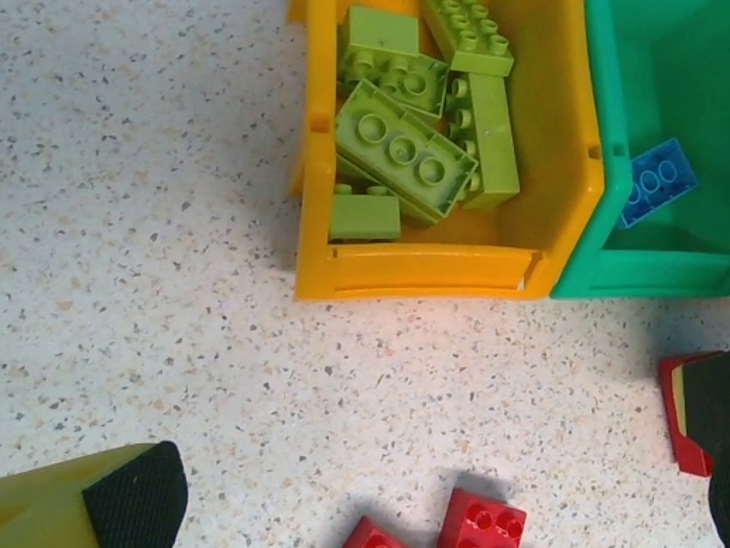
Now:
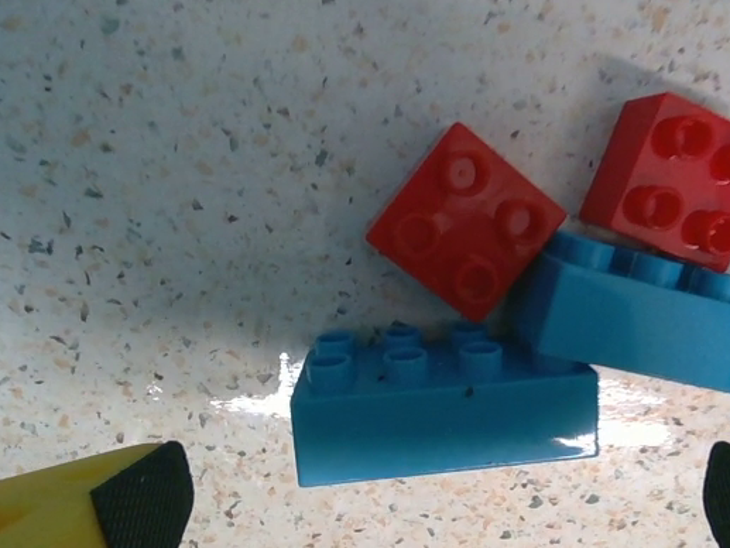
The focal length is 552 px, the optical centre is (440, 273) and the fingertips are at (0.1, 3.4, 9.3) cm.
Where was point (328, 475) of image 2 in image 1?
out of view
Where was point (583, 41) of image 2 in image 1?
[430, 462]
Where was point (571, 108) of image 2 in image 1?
[426, 496]
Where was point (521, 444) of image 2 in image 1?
out of view
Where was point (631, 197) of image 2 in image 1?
out of view
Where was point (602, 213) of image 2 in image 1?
out of view
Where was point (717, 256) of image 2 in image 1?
out of view
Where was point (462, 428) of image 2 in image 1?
out of view
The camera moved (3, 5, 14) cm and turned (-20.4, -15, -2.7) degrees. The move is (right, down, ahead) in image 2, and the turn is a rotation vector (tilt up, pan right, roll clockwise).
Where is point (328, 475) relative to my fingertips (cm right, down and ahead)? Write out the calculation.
Match in image 1: out of view, so can't triangulate
Estimated depth ≈ 11.1 cm
Right of the camera = (x - centre x) · depth / focal length = (328 - 440) · 11.1 / 552 = -2.3 cm
Down from the camera = (y - centre y) · depth / focal length = (475 - 273) · 11.1 / 552 = 4.1 cm
Offset = (right, down, depth) - fingertips = (-2.3, 4.1, 11.1) - (0.1, 3.4, 9.3) = (-2.4, 0.7, 1.8) cm
Between the fingers? maybe
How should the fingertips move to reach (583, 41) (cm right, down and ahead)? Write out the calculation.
Match in image 1: (430, 462)
Lens distortion: small
With the camera's turn undone = (430, 462) rotated by (20.4, 15, 2.7) degrees = (571, 263)
Parallax in y = 263 - 41 = 222 px
Pixels from centre = 263 - 273 = -10 px
Depth = (focal length · move down - pixels from centre · move ahead) / parallax = (552 · 5 - (-10) · 14) / 222 = (2760 - (-140)) / 222 = 2900 / 222 = 13.1 cm
Right of the camera = (x - centre x) · depth / focal length = (583 - 440) · 13.1 / 552 = 3.4 cm
Down from the camera = (y - centre y) · depth / focal length = (41 - 273) · 13.1 / 552 = -5.5 cm
Offset = (right, down, depth) - fingertips = (3.4, -5.5, 13.1) - (0.1, 3.4, 9.3) = (3.3, -8.9, 3.8) cm
Between the fingers? no
